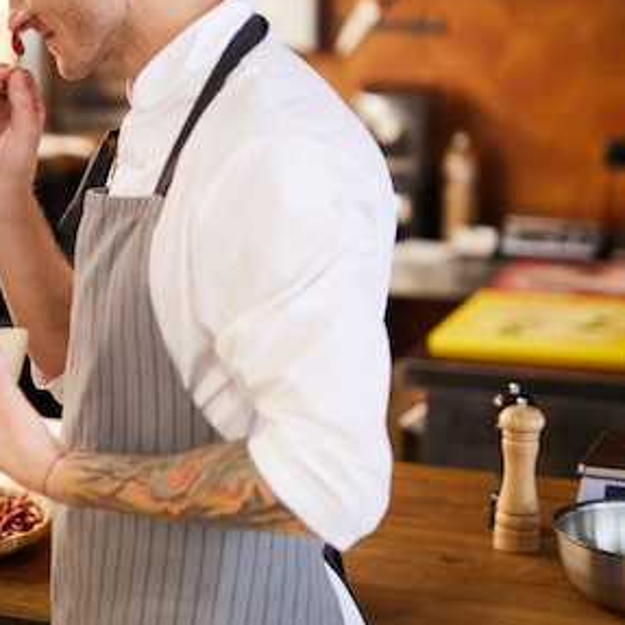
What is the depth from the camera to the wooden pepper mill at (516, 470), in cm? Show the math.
Edge pixels: (521, 404), (515, 552)
Real size across the line of sight ≈ 20.6 cm
Size in pixels = sqrt((521 - 515)^2 + (552 - 404)^2) = 148 px
Focal length ≈ 1610 px
Distance from the camera = focal length * real size / size in pixels = 1610 * 20.6 / 148 = 224.1 cm
